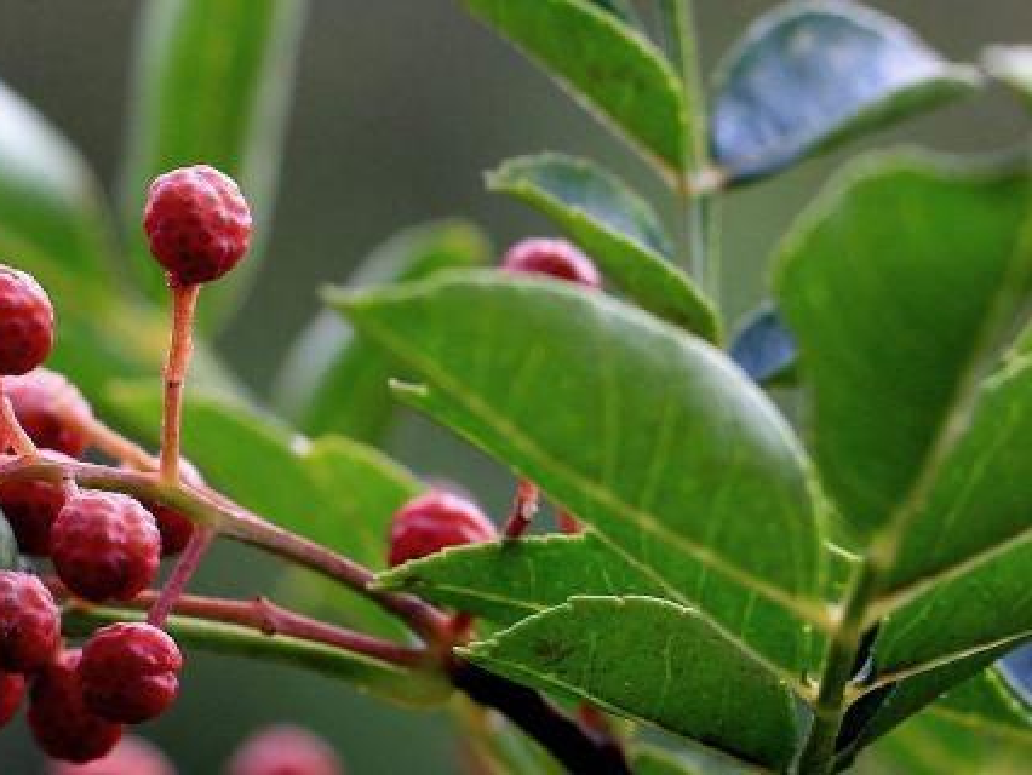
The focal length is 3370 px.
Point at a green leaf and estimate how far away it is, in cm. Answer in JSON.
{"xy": [621, 437], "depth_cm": 11.1}
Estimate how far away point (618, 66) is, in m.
0.147
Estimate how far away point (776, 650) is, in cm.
12.4
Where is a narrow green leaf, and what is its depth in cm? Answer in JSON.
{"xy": [609, 233], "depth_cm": 13.7}
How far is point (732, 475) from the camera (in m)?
0.112
